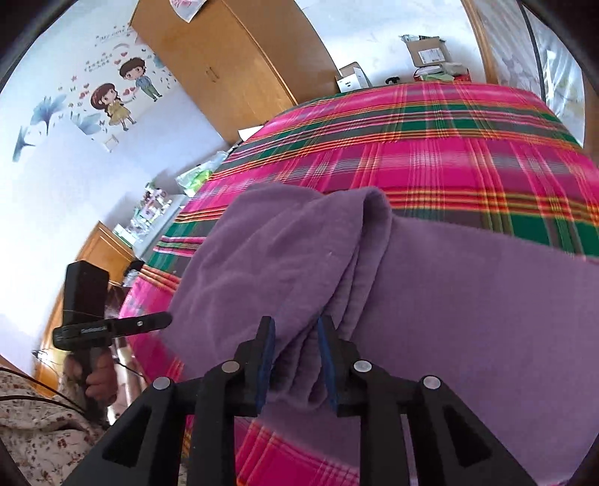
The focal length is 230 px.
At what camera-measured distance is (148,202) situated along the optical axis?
3.774 feet

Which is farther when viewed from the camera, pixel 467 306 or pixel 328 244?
pixel 328 244

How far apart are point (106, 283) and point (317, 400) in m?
0.323

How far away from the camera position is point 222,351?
160mm

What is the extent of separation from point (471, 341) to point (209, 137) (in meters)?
1.856

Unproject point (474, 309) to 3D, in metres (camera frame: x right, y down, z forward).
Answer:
(0.107, 0.029, 0.107)

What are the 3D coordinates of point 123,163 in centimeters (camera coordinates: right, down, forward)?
(-113.6, -64.5, 108.3)

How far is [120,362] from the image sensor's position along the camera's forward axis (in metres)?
0.663

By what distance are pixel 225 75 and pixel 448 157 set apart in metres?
1.339

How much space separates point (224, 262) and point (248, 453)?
177 mm

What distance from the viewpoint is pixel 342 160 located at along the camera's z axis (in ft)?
0.918

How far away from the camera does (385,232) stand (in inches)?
6.09

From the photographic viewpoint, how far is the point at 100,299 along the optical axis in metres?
0.227

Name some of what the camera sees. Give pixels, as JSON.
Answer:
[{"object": "wardrobe", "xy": [231, 63]}]

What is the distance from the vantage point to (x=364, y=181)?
0.233m

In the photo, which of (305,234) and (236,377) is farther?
(305,234)

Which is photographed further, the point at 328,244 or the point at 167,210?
the point at 167,210

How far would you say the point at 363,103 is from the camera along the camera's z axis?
38.4 cm
